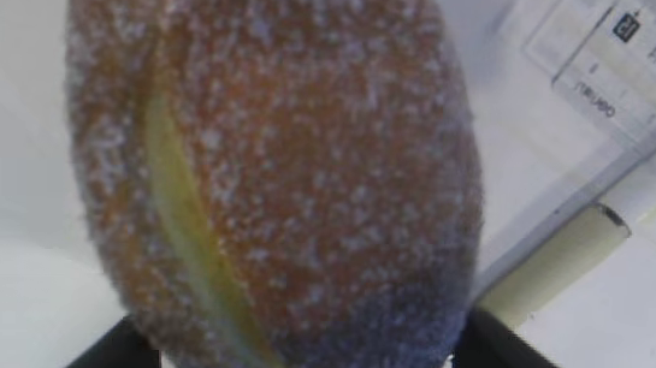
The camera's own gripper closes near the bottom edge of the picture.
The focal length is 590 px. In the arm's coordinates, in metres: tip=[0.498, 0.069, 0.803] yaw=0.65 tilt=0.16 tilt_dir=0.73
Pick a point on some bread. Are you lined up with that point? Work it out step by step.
Bread: at (272, 154)
Going straight down, the gripper lands at: (308, 352)
Gap right in the image ≈ -0.009 m
Gap up in the image ≈ 0.049 m
Image right, in the arm's axes = (cos(yaw), sin(yaw)) = (cos(0.65), sin(0.65)) = (0.796, 0.605)
Image up, in the arm's axes = (-sin(yaw), cos(yaw)) = (-0.605, 0.796)
Move = gap right * image right + gap up * image up = -0.009 * (0.796, 0.605) + 0.049 * (-0.605, 0.796) = (-0.037, 0.034) m
New position = tip + move = (0.498, 0.069) + (-0.037, 0.034) = (0.461, 0.103) m
Length of the move = sqrt((-0.037)^2 + 0.034^2) = 0.050 m
Lined up (within 0.02 m)? 0.050 >= 0.02, so no
